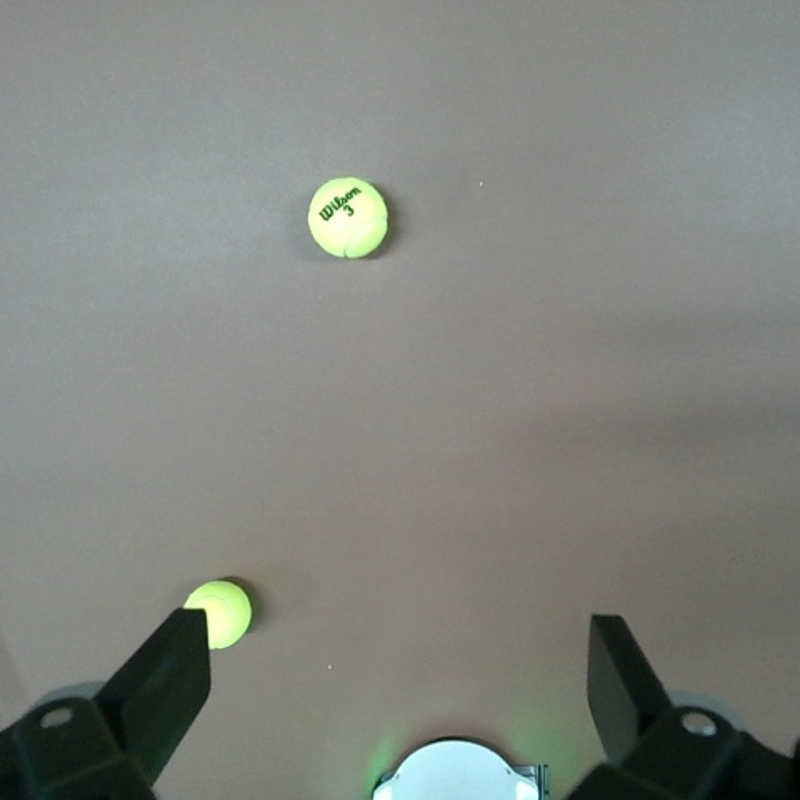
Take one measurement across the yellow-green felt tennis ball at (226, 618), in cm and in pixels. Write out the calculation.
True span: about 6.4 cm
Opposite edges: (206, 584), (239, 638)
Apparent span = sqrt((239 - 206)^2 + (638 - 584)^2) = 63 px
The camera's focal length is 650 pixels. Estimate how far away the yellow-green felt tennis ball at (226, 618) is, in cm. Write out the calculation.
Distance from the camera = focal length * true span / apparent span = 650 * 6.4 / 63 = 66.0 cm
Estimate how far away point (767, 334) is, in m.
0.614
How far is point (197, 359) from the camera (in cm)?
63.3
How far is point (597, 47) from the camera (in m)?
0.561
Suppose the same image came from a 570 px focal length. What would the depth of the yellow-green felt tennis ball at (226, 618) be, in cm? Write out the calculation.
Distance from the camera = focal length * true span / apparent span = 570 * 6.4 / 63 = 57.9 cm
